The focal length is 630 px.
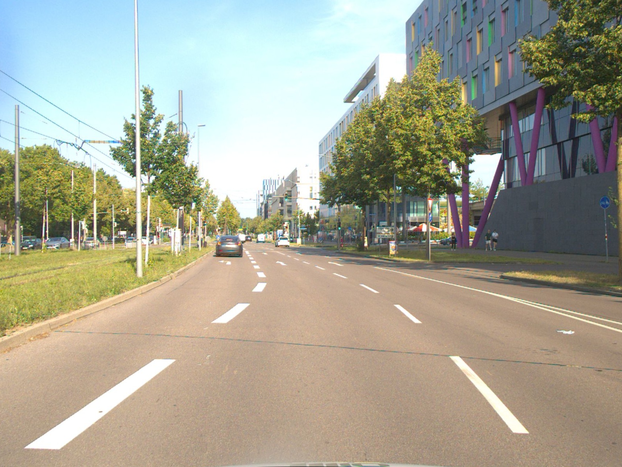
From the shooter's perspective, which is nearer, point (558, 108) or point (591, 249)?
point (558, 108)

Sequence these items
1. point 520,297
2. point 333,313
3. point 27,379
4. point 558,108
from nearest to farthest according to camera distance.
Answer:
point 27,379 → point 333,313 → point 520,297 → point 558,108

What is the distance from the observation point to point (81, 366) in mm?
6820

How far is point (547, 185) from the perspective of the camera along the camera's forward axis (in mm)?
45746

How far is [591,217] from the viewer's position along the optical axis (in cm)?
4019

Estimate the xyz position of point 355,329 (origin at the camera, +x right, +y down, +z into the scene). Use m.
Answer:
(0.67, 1.37, 9.44)

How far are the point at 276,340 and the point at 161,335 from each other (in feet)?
5.29

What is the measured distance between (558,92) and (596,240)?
2196cm

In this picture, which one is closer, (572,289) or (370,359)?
(370,359)

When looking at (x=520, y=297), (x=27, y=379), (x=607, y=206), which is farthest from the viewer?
(x=607, y=206)

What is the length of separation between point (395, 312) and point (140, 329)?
191 inches

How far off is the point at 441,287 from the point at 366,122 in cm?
3165

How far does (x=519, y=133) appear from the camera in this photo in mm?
51290

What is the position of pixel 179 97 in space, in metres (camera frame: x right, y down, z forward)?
(-8.66, -8.51, 41.00)

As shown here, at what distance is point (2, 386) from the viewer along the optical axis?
5.93 m

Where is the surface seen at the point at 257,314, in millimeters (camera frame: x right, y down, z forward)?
(-949, 1375, 11208)

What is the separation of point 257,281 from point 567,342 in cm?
1142

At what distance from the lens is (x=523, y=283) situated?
20.1 m

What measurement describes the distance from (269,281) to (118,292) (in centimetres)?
616

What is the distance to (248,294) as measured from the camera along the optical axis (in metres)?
14.7

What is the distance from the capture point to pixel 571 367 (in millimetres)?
7033

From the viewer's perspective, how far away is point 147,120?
78.1 feet

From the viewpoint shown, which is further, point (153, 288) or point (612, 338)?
point (153, 288)
